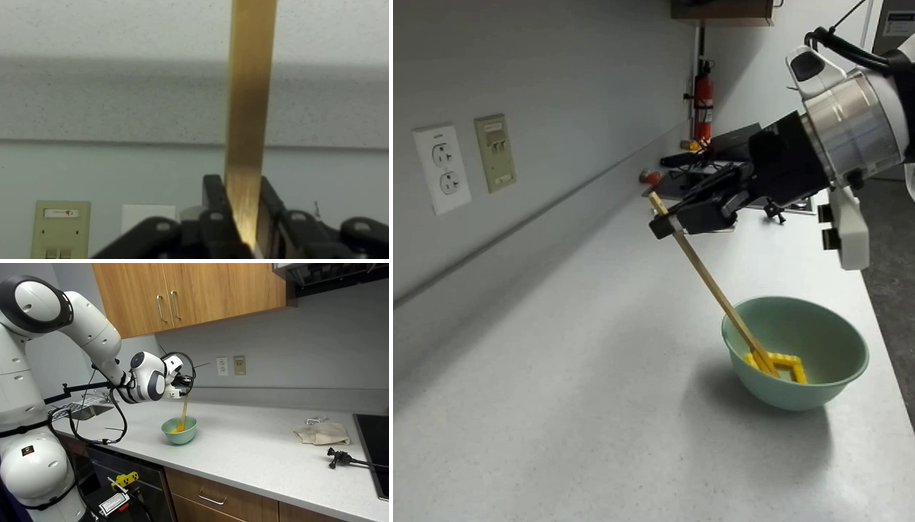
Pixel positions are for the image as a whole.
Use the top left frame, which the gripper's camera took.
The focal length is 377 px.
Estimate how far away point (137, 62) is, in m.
0.48
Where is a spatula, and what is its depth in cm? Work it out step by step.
Position in the image: (252, 69)
Edge pixels: (228, 107), (266, 109)
Apparent size = √((266 − 228)² + (109 − 107)²) = 38 px
Real size ≈ 1.3 cm
Distance = focal length × real size / apparent size = 377 × 1.3 / 38 = 12.9 cm
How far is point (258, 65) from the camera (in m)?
0.12
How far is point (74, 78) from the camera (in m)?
0.51
